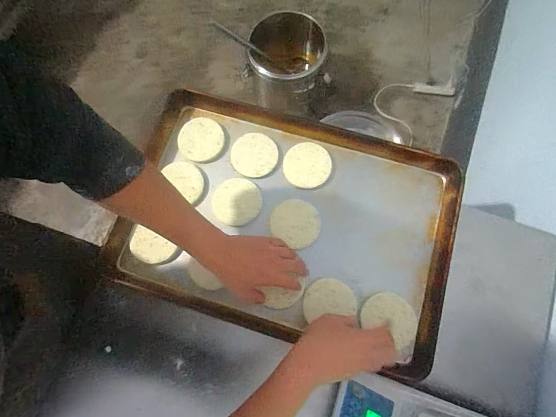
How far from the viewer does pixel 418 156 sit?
1.993 ft

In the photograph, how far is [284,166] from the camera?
644 mm

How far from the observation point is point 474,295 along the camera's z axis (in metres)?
0.62

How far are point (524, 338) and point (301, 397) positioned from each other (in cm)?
48.4

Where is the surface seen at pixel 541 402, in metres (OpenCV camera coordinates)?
(0.465, 0.342, 0.544)

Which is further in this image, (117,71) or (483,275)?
(483,275)

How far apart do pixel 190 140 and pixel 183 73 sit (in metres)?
0.13

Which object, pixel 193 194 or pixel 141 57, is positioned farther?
pixel 193 194

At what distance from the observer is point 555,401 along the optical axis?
0.53 m

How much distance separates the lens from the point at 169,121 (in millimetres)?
659

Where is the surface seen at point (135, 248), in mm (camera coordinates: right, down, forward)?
(-276, 77, 596)

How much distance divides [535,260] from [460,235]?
13.3 cm

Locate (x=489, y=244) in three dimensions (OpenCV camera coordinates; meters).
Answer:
(0.423, 0.072, 0.616)

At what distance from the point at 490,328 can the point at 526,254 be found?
161 millimetres

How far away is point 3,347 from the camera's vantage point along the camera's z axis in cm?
46.9

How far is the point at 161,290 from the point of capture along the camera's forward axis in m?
0.59

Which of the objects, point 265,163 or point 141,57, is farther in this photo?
point 265,163

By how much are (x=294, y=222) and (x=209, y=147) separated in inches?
9.53

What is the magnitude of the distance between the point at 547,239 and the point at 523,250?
4.3cm

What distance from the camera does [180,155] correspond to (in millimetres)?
650

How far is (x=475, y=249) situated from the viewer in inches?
24.57
